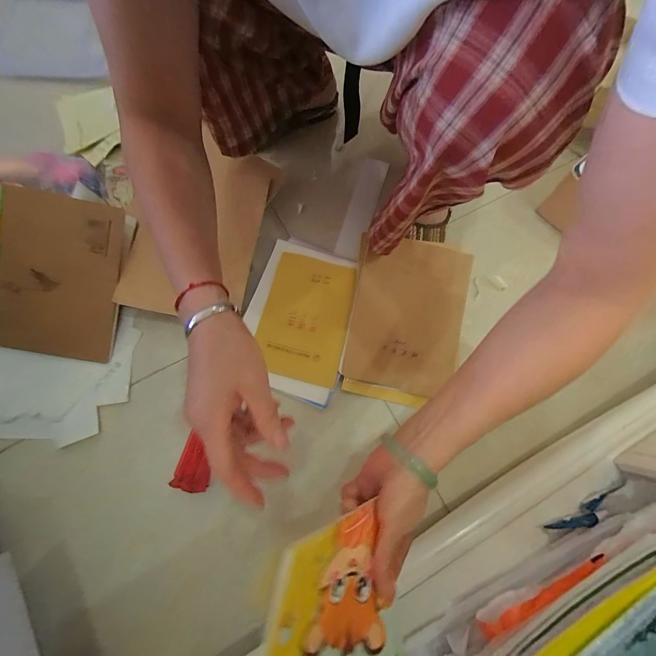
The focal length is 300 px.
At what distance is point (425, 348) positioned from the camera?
0.495 metres

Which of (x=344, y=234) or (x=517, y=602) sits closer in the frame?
(x=517, y=602)

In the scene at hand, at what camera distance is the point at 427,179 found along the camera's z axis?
25.6cm

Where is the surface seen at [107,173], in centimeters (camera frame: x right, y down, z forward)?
(-40.7, -28.5, 54.3)

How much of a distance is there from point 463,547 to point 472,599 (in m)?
0.046

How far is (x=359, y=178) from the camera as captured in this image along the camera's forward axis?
58.4 cm

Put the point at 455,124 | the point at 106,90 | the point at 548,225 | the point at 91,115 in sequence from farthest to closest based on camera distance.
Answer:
the point at 106,90 → the point at 91,115 → the point at 548,225 → the point at 455,124

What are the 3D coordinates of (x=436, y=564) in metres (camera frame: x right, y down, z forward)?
(0.127, 0.276, 0.344)

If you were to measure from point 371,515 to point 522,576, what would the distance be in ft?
0.658

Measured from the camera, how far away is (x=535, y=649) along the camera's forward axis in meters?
0.221

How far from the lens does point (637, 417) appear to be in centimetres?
39.2

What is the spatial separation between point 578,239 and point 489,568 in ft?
1.166

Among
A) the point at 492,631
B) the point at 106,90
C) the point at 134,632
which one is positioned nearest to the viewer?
the point at 492,631

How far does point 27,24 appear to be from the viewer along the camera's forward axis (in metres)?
0.667

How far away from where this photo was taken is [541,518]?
34.8 centimetres

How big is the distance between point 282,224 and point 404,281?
256mm

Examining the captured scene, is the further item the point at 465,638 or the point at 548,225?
the point at 548,225

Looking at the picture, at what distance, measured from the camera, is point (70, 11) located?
2.566ft

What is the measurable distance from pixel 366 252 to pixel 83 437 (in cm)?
54.7

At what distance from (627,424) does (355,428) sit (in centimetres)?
36.6

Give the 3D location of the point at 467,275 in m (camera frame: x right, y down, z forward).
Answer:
(0.244, -0.093, 0.515)

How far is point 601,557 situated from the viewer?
274 mm

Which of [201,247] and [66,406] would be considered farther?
[66,406]
